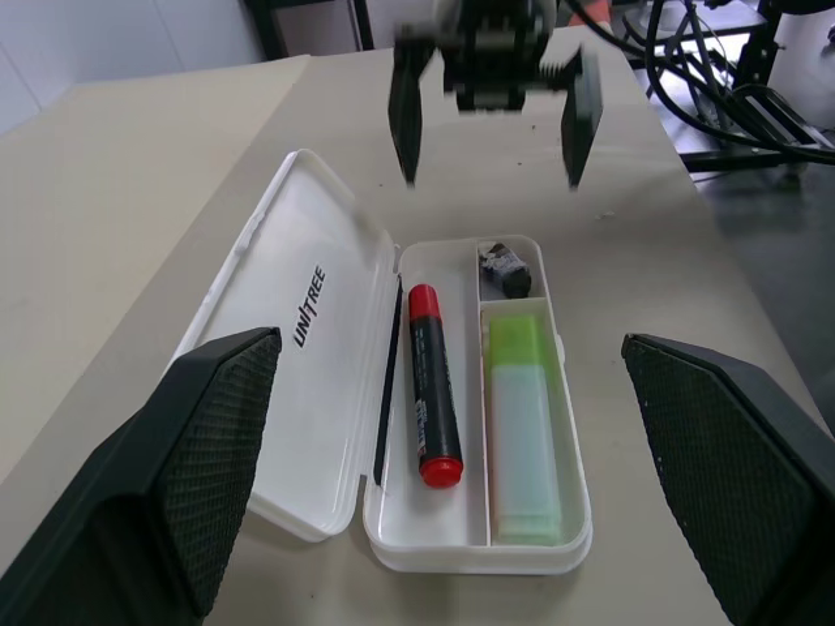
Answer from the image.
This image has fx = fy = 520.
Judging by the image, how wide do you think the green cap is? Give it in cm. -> 2.5 centimeters
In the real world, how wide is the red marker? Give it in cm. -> 1.7 centimeters
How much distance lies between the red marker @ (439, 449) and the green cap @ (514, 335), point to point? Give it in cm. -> 7.7 centimeters
